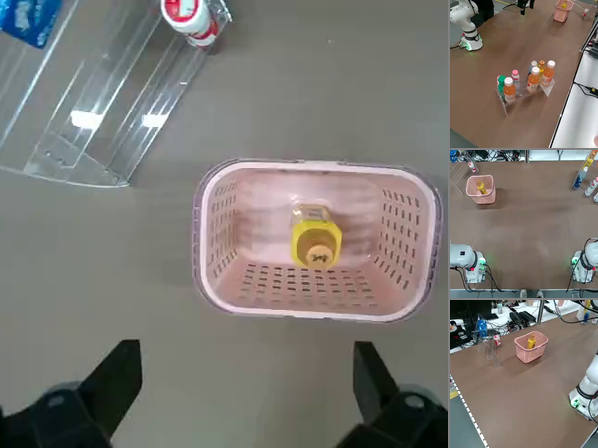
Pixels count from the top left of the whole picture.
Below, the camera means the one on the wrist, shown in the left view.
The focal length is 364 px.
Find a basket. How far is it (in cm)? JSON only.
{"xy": [213, 280], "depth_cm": 47.3}
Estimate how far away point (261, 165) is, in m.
0.431
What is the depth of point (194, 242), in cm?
45.1
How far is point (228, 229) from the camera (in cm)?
56.0
